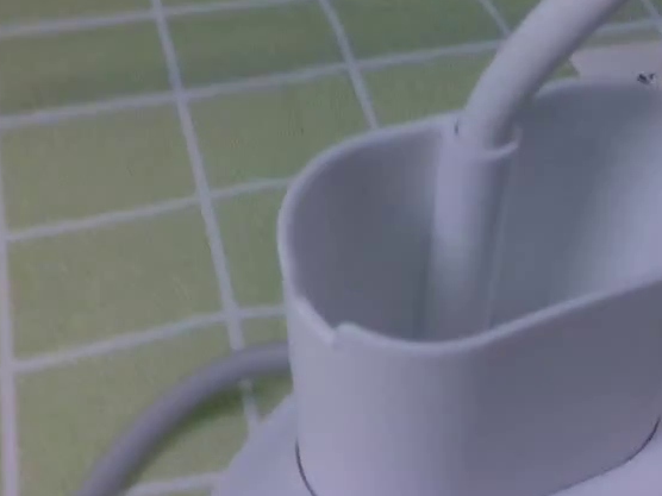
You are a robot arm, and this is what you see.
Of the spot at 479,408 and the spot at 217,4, the spot at 217,4 is lower.
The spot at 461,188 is 0.076 m above the work surface.
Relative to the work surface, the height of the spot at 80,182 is 0.000 m.
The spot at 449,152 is 0.081 m above the work surface.
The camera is 0.190 m above the work surface.
